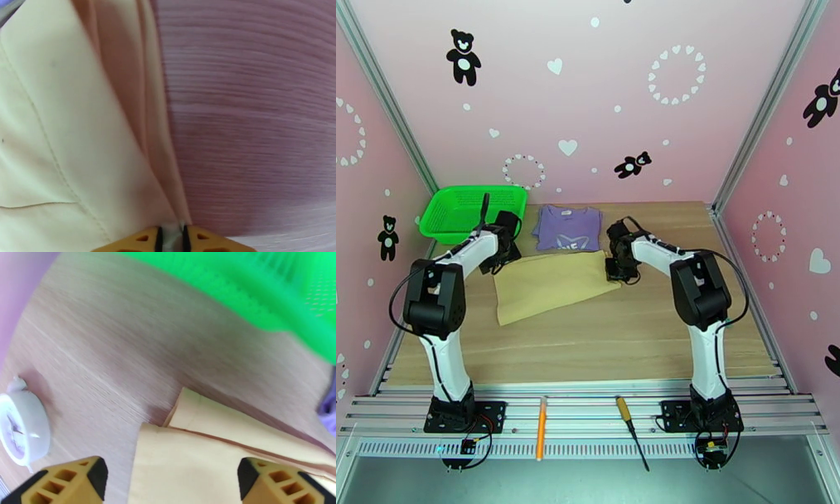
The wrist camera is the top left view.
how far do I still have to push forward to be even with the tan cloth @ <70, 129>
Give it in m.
0.012 m ahead.
